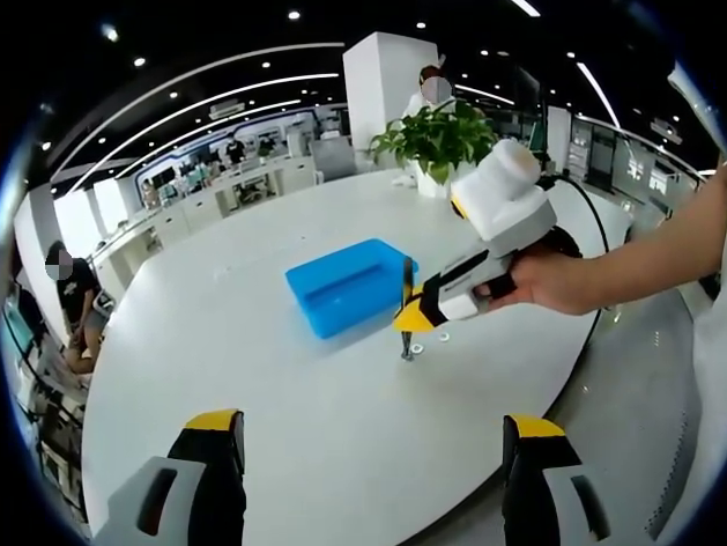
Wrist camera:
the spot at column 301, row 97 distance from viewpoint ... 168.9 inches
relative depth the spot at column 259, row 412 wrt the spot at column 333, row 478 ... 2.5 inches
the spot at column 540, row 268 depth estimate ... 6.1 inches
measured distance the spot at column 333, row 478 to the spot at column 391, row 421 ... 3.3 inches
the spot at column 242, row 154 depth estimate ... 168.2 inches
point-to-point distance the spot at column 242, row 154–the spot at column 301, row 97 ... 71.3 inches
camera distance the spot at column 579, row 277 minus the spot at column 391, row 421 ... -2.8 inches
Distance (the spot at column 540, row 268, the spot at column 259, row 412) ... 12.5 inches
